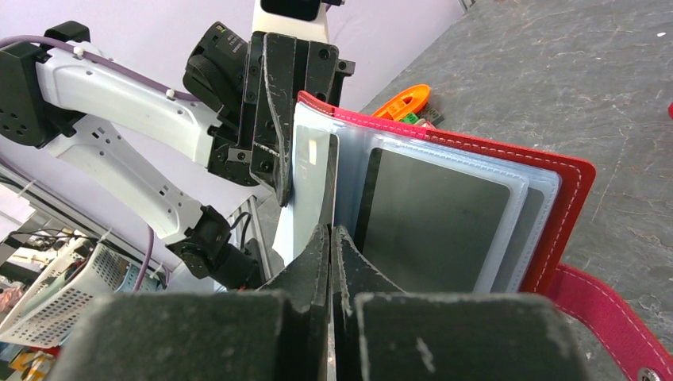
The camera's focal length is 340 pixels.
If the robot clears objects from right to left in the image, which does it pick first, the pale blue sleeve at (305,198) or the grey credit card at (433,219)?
The grey credit card
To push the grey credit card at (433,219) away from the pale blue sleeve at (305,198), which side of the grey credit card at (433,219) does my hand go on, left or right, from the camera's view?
Left
